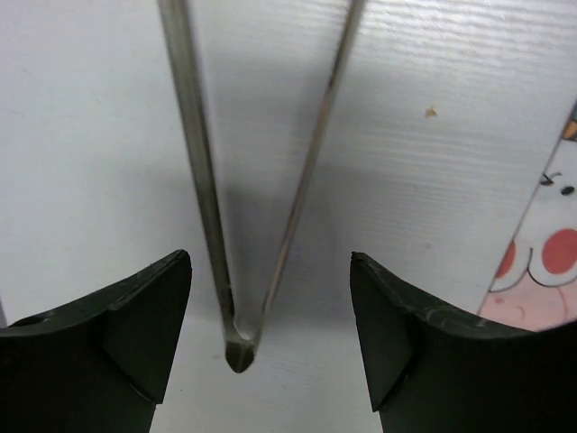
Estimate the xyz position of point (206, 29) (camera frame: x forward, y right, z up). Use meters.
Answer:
(0.146, -0.031, 0.079)

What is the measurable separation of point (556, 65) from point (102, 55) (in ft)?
0.609

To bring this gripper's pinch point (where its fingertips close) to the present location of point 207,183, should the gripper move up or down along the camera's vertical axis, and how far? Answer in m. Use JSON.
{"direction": "up", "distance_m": 0.035}

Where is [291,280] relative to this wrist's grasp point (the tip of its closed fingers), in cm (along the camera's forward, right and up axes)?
(4.0, 1.1, -1.5)

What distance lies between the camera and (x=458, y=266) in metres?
0.168

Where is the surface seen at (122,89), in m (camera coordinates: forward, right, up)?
(0.164, -0.074, 0.061)

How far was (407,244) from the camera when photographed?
0.168m

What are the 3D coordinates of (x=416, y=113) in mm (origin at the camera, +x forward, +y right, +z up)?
(144, 55, 44)

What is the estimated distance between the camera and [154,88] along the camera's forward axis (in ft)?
0.527

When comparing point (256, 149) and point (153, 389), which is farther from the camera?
point (256, 149)

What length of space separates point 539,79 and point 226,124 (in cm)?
12.6

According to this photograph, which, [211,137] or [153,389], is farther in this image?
[211,137]

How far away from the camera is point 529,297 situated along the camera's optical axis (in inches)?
6.58

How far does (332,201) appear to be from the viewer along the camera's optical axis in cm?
16.7

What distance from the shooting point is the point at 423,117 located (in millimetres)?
144

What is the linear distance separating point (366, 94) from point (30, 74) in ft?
0.523

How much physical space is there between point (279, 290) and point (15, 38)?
176mm

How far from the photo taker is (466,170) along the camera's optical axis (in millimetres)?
149

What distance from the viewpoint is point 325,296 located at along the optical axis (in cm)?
19.0

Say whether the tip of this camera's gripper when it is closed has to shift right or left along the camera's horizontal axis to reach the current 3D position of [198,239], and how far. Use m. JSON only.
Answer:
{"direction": "left", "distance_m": 0.039}

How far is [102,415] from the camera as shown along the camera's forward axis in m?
0.080

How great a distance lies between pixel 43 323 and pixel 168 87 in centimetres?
11.9

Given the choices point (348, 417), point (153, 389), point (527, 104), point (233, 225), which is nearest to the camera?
point (153, 389)

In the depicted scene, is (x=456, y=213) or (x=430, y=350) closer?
(x=430, y=350)

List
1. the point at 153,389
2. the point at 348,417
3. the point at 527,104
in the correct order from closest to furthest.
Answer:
the point at 153,389 < the point at 527,104 < the point at 348,417

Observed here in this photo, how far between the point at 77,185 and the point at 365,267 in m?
0.160

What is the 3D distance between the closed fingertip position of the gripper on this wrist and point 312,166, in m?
0.047
